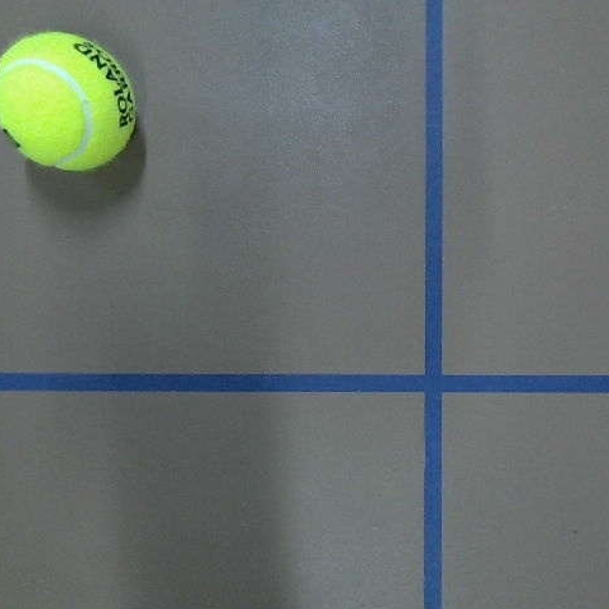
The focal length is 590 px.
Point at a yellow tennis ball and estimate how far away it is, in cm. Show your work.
Position in the image: (63, 96)
Endpoints: (48, 164), (80, 37)
Span in the image = sqrt((80 - 48)**2 + (164 - 37)**2) = 131 px
Physical span ~ 6.5 cm
Distance = focal length * physical span / span in the image = 590 * 6.5 / 131 = 29.3 cm
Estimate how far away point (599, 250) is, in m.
0.35
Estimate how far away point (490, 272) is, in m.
0.35
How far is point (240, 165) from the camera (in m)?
0.34
